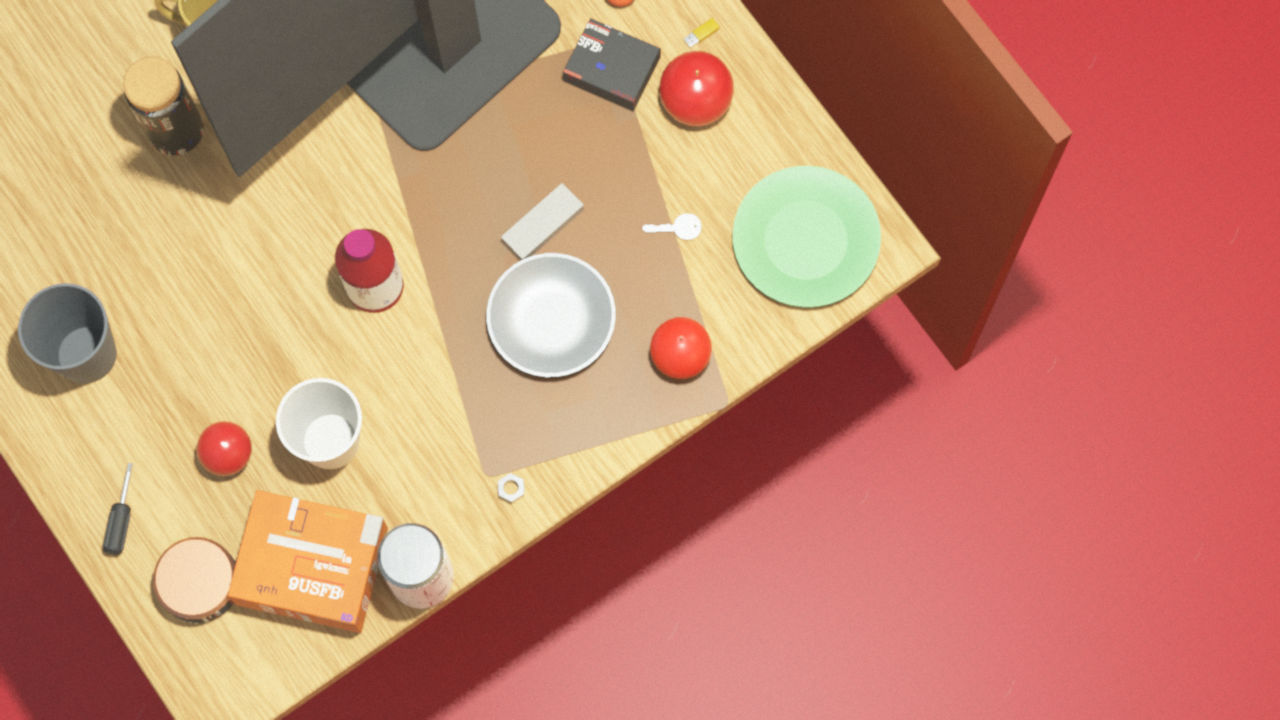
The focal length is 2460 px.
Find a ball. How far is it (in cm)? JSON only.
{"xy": [224, 448], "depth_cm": 250.8}
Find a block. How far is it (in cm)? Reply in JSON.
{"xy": [542, 223], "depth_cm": 260.8}
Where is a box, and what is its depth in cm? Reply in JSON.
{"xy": [611, 64], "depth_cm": 264.4}
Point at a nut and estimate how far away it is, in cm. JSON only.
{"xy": [508, 480], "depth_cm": 254.3}
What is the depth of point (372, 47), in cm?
252.9
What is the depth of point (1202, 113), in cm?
336.7
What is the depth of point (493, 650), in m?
3.178
